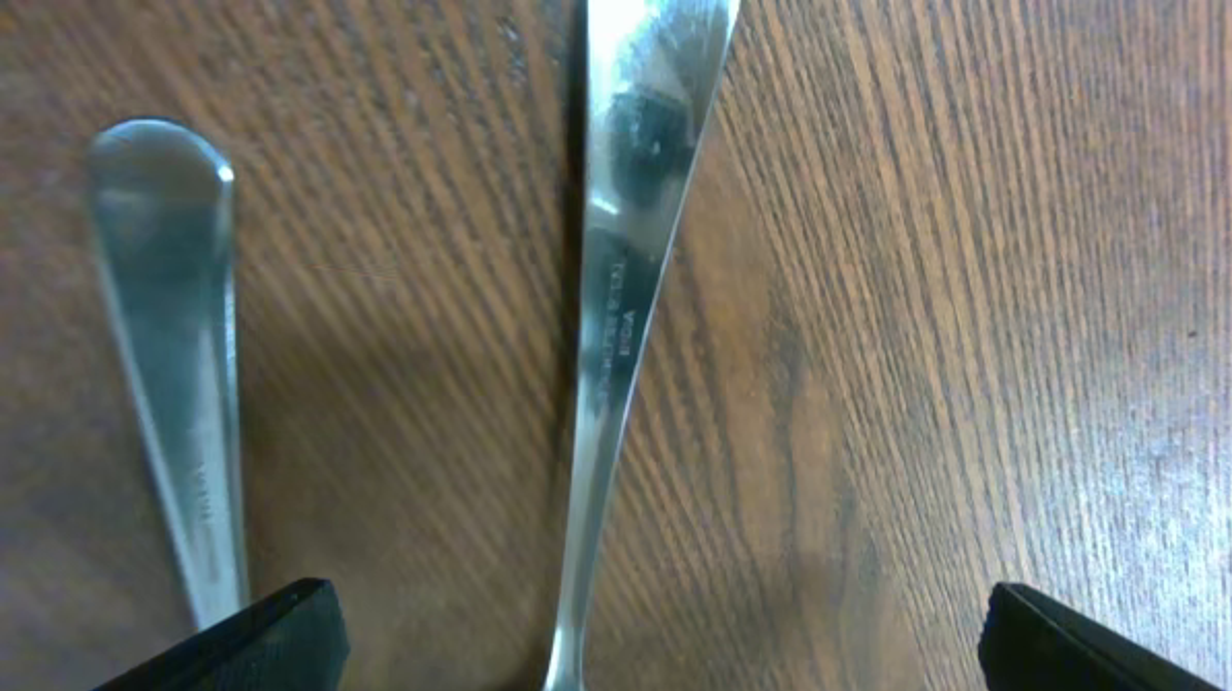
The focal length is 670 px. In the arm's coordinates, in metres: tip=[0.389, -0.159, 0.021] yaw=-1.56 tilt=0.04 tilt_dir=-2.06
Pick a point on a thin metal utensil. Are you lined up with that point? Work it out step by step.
Thin metal utensil: at (161, 176)
Going straight down, the gripper lands at: (648, 495)
Offset right in the image ~ -0.066 m
Offset up in the image ~ 0.056 m
Image right, in the arm's axes = (cos(yaw), sin(yaw)) = (cos(-1.56), sin(-1.56)) = (0.011, -1.000)
Image up, in the arm's axes = (-sin(yaw), cos(yaw)) = (1.000, 0.011)
Move = offset right * image right + offset up * image up = -0.066 * (0.011, -1.000) + 0.056 * (1.000, 0.011) = (0.055, 0.067) m
Goal = tip + move = (0.389, -0.159) + (0.055, 0.067) = (0.444, -0.092) m
Length of the move = sqrt(0.055**2 + 0.067**2) = 0.087 m
Lined up (within 0.02 m)? 0.087 >= 0.02, so no
